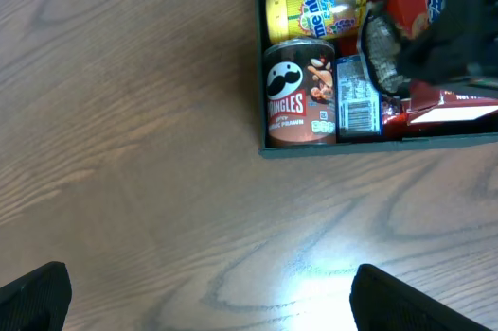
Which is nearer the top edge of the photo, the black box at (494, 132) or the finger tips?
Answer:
the black box at (494, 132)
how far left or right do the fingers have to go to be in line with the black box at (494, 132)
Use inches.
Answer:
8.4 inches to the right
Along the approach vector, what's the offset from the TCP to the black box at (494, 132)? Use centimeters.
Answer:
14.5 centimeters
